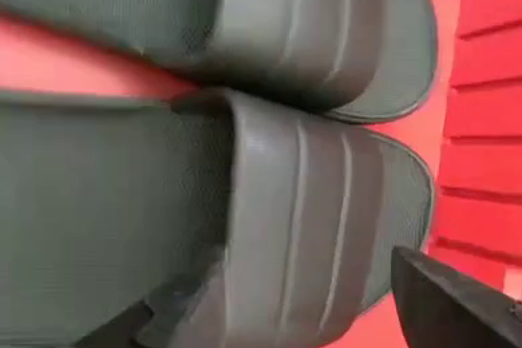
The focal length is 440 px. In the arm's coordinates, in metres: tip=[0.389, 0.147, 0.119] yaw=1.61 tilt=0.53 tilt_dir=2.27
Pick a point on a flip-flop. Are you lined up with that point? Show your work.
Flip-flop: at (289, 20)
Going straight down, the gripper lands at: (253, 239)
Offset right in the image ≈ 0.012 m
Offset up in the image ≈ 0.074 m
Image right, in the arm's axes = (cos(yaw), sin(yaw)) = (cos(1.61), sin(1.61)) = (-0.039, 0.999)
Image up, in the arm's axes = (-sin(yaw), cos(yaw)) = (-0.999, -0.039)
Move = offset right × image right + offset up × image up = 0.012 × (-0.039, 0.999) + 0.074 × (-0.999, -0.039) = (-0.074, 0.009) m
Goal = tip + move = (0.389, 0.147) + (-0.074, 0.009) = (0.315, 0.156) m
Length of the move = √((-0.074)² + 0.009²) = 0.075 m
Lined up (within 0.02 m)? 0.075 ≥ 0.02, so no
